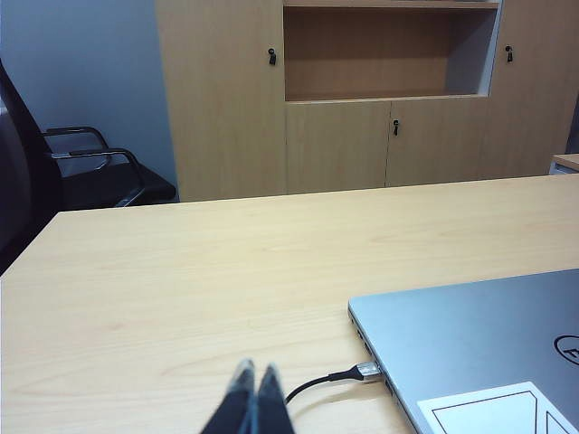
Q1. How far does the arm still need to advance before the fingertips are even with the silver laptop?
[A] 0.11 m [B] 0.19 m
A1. [B] 0.19 m

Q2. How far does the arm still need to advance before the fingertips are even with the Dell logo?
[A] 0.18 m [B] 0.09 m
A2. [A] 0.18 m

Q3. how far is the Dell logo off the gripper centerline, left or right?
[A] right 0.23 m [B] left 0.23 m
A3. [A] right 0.23 m

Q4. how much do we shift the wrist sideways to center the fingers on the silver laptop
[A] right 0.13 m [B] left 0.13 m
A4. [A] right 0.13 m

